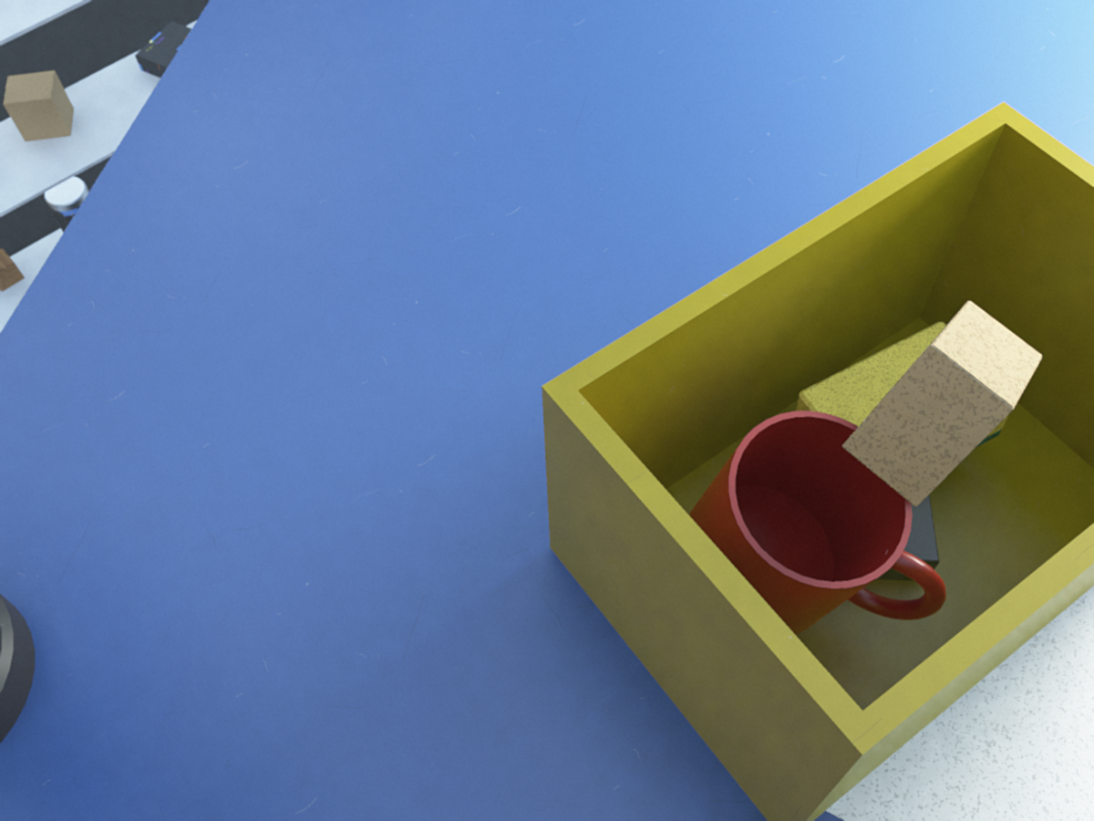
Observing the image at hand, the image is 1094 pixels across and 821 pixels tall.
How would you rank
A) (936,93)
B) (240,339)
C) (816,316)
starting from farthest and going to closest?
(936,93) > (240,339) > (816,316)

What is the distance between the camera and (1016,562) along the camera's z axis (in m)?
0.609

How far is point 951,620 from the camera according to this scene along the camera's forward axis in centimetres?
59.2

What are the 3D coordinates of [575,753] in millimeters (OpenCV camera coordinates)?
(15, 179, 562)

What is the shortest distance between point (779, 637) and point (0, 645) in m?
0.406

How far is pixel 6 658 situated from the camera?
563mm

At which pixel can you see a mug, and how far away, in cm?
(812, 523), 58.7 cm

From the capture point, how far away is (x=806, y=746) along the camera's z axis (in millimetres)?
437

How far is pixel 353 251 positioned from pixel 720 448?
0.291 meters

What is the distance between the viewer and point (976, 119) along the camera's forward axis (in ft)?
1.842

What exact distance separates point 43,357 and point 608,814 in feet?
1.515

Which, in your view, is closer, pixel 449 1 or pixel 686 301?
pixel 686 301

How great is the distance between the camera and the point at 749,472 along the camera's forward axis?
0.573 m

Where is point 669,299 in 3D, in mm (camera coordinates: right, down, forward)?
(82, -74, 718)

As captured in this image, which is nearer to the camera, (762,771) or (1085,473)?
(762,771)

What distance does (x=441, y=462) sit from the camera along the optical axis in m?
0.657

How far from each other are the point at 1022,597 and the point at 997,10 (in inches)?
24.33

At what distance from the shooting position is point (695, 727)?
564 millimetres
